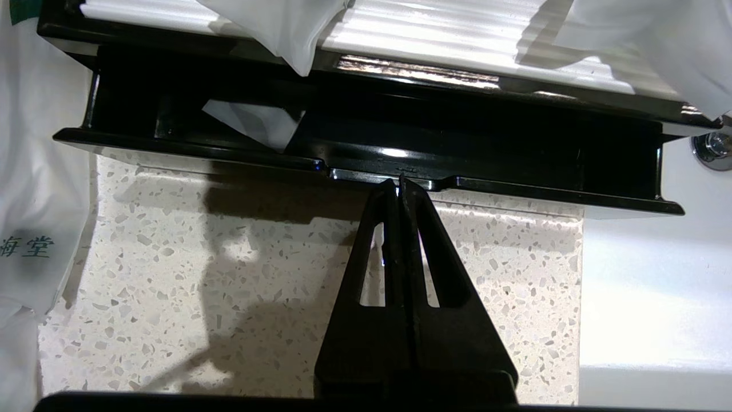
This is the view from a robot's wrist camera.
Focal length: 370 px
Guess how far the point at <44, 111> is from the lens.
Approx. 16.0 centimetres
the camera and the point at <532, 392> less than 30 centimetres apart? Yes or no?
Yes
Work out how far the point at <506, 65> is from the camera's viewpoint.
Approx. 11.7 centimetres
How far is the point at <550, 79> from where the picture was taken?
Approx. 11.8 centimetres
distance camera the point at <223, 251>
Approx. 17.1 centimetres
